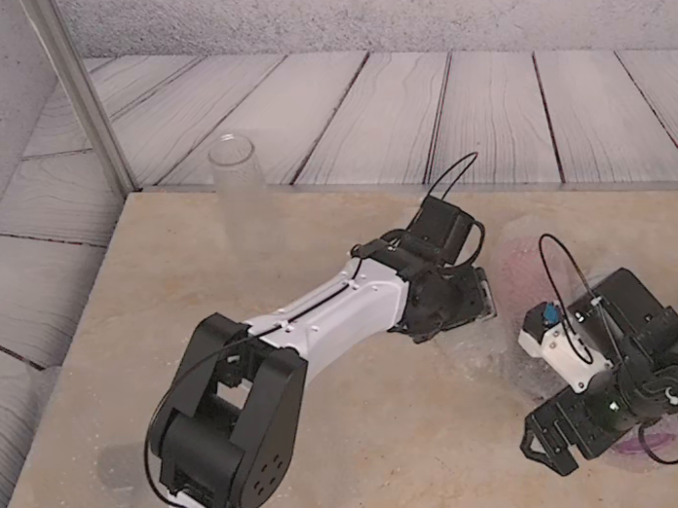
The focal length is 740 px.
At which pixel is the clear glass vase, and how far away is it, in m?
(240, 183), 1.024 m
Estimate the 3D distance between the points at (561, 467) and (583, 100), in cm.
64.2
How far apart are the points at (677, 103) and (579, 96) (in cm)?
15.6
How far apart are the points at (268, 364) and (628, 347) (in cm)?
28.6
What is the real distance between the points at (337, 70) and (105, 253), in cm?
46.7
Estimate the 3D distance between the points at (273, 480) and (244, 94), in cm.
72.3
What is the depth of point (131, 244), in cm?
116.9
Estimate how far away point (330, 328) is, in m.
0.608
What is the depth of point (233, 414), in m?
0.565
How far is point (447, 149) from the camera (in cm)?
121.9
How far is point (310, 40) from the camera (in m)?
1.069
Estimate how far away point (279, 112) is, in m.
1.162
